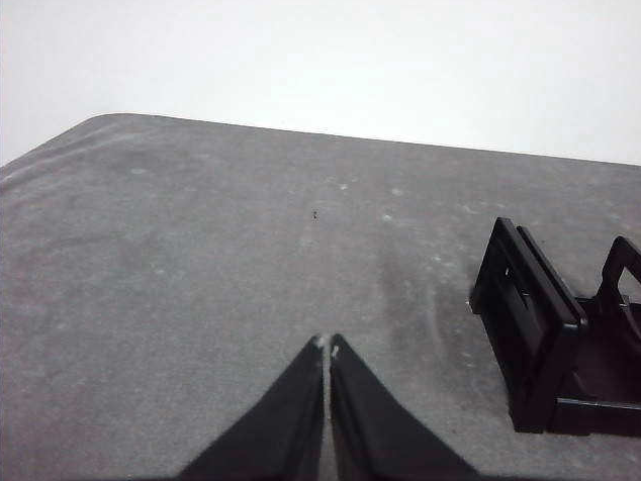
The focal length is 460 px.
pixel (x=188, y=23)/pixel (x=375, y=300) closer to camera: pixel (x=375, y=300)
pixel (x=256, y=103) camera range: 27.4 inches
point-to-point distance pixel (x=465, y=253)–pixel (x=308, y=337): 7.7 inches
